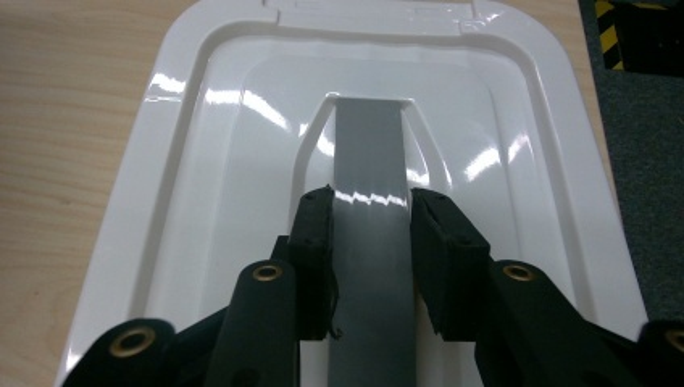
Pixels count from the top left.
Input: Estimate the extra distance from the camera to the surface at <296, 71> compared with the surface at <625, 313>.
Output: around 1.4 in
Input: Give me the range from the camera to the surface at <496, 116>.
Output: around 6.2 in
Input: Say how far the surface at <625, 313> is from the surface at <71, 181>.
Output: around 9.7 in
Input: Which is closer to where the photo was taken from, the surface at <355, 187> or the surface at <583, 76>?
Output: the surface at <355, 187>
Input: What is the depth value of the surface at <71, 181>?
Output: around 6.7 in
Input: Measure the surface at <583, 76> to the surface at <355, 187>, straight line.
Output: around 6.5 in
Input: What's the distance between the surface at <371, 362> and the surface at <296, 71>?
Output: around 5.1 in
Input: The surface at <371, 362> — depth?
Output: around 3.3 in
